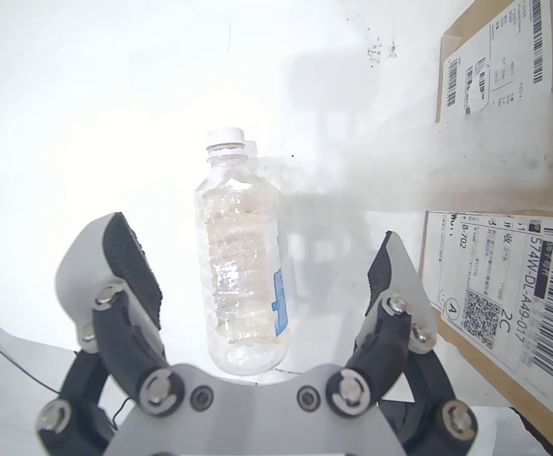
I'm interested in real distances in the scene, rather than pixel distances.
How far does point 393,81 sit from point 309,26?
83mm

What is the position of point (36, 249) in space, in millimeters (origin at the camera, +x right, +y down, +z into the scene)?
(-256, 23, 241)

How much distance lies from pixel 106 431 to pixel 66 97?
282 mm

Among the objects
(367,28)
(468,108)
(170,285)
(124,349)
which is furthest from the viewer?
(170,285)

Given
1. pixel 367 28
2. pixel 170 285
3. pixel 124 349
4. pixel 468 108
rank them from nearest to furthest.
pixel 124 349, pixel 468 108, pixel 367 28, pixel 170 285

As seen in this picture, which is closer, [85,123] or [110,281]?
[110,281]

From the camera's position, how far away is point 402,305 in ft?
0.29

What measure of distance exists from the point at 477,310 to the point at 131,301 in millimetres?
188

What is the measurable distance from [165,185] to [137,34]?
13.7cm

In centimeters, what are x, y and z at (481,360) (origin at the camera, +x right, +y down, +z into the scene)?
(12.1, 7.8, 14.9)

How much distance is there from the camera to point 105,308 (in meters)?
0.08

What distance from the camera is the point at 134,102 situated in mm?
214

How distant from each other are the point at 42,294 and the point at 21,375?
1.31m

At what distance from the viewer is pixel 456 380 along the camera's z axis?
0.25 m

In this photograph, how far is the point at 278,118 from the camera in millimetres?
213

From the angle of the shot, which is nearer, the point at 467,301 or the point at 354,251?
the point at 467,301

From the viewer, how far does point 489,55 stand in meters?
0.14

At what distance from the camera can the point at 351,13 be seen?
198mm

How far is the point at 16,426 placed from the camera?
101.1 cm

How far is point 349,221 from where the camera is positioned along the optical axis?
226mm

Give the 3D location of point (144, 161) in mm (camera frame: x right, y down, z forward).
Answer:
(-123, -62, 223)

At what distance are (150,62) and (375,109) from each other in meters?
0.20

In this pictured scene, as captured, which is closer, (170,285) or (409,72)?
(409,72)
